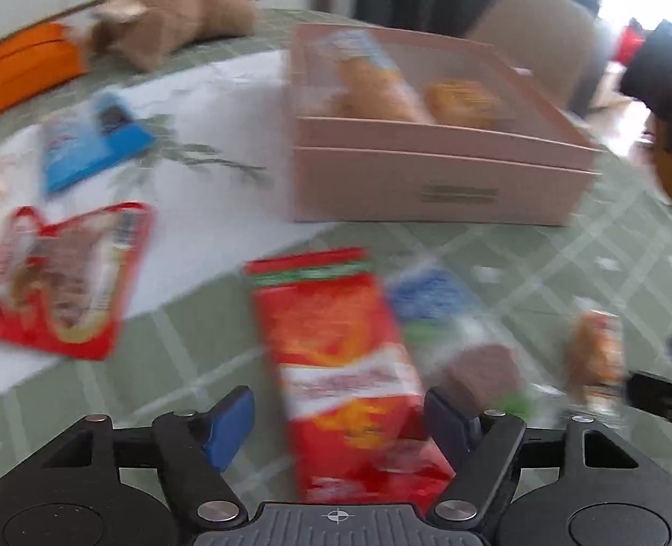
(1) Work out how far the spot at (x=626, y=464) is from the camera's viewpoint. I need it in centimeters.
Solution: 6.3 centimeters
